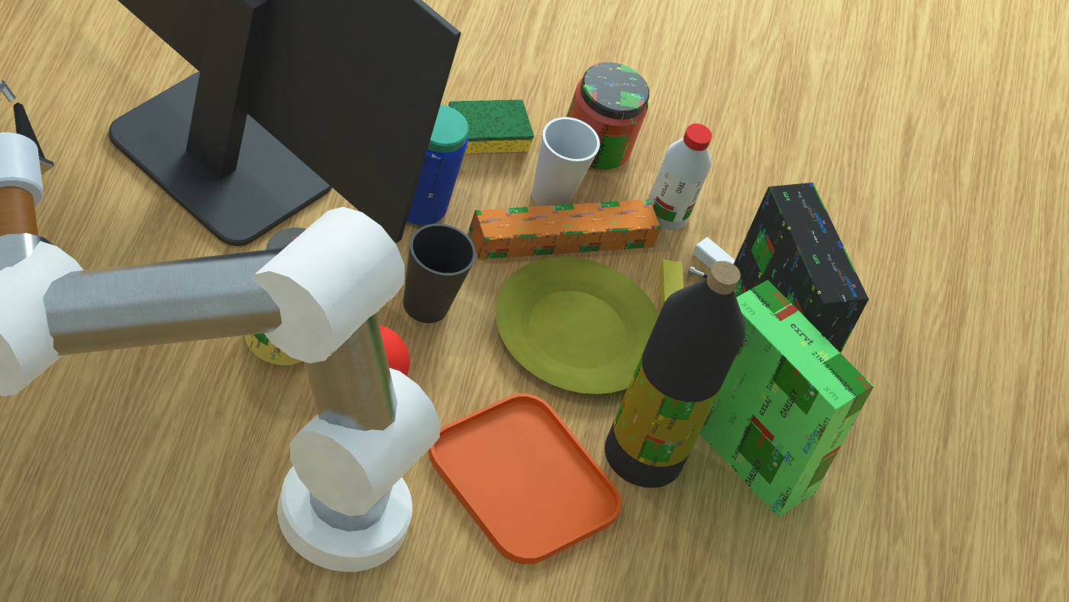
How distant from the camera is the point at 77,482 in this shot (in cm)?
249.8

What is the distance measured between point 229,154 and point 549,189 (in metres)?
0.37

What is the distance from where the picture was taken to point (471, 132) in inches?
113.60

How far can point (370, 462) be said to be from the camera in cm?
237.5

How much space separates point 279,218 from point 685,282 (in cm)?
46.9

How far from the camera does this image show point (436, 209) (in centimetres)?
279.5

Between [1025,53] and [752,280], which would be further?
[1025,53]

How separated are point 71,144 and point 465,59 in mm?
500

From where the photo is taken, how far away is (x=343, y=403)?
7.759 feet

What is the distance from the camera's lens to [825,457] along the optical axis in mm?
2626

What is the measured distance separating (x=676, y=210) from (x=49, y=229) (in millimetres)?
712

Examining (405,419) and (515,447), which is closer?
(405,419)

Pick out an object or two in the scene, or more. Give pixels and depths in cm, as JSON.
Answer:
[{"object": "cup", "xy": [436, 270], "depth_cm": 273.8}]

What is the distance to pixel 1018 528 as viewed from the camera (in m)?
2.74

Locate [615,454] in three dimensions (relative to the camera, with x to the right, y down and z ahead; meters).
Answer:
(0.086, 0.163, 2.648)

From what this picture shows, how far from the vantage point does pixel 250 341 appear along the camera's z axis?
103.77 inches

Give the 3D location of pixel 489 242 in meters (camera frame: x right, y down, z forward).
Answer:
(-0.050, -0.065, 2.784)

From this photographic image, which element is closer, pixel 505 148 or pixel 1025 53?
pixel 505 148
